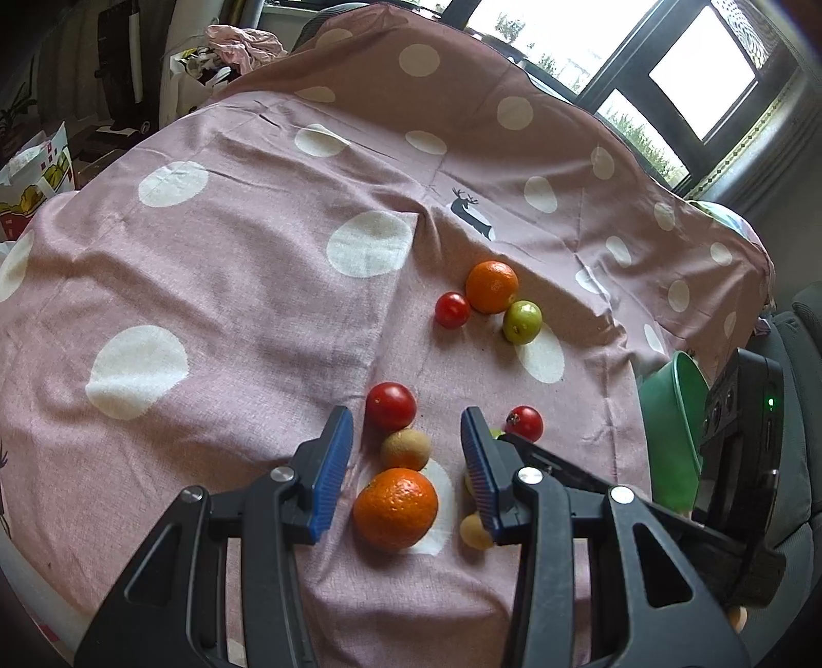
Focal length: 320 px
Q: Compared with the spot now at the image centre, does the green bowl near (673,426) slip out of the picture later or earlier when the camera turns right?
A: later
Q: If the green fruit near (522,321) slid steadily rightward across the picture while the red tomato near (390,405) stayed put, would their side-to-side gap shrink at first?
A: no
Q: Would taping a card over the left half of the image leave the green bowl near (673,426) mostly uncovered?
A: yes
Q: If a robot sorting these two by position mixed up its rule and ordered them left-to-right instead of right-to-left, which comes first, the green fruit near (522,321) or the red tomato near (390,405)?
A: the red tomato
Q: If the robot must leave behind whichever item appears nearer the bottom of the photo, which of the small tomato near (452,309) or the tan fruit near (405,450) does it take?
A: the small tomato
